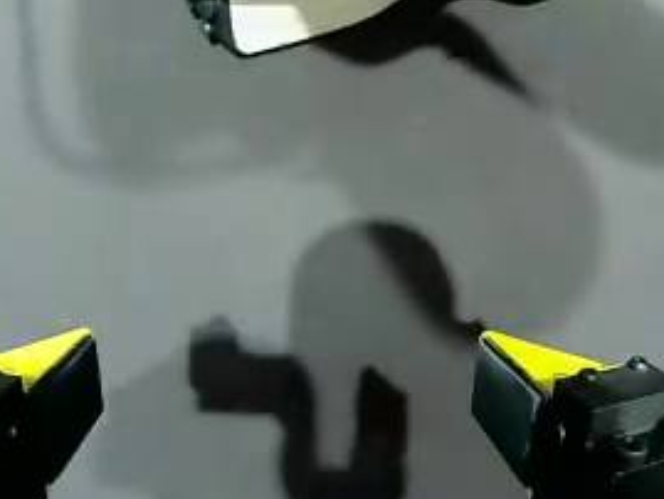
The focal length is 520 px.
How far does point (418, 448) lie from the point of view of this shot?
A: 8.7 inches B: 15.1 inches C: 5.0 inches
A
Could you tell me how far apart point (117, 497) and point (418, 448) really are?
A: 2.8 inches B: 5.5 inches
B
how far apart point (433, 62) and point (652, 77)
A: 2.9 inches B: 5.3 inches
B
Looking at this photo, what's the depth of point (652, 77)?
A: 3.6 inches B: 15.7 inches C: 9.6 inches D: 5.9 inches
C
